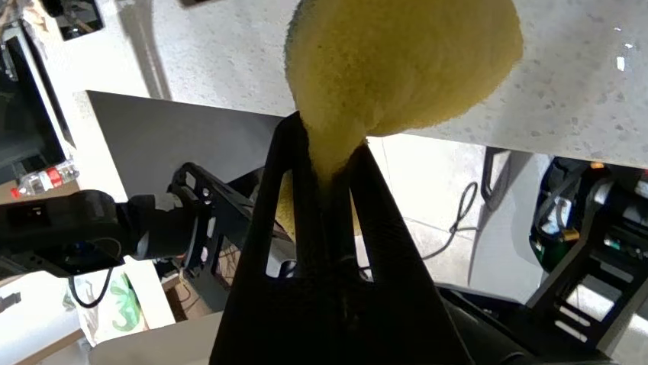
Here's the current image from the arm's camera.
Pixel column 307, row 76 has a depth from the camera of 4.1 in.
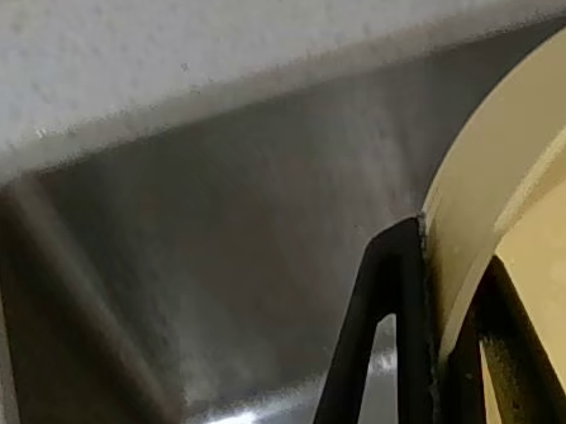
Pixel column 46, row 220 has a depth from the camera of 12.9 in.
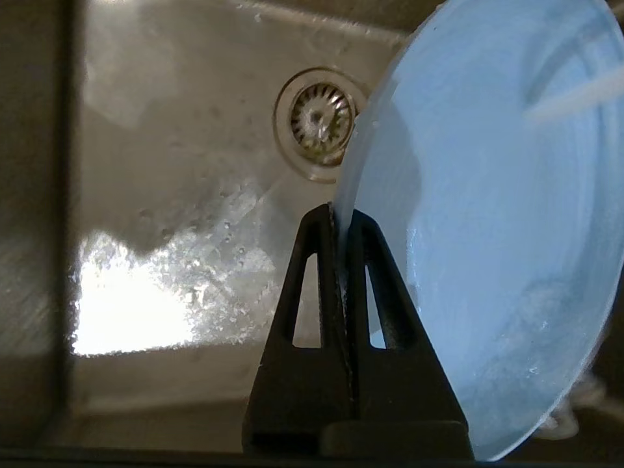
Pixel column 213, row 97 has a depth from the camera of 15.8 in.
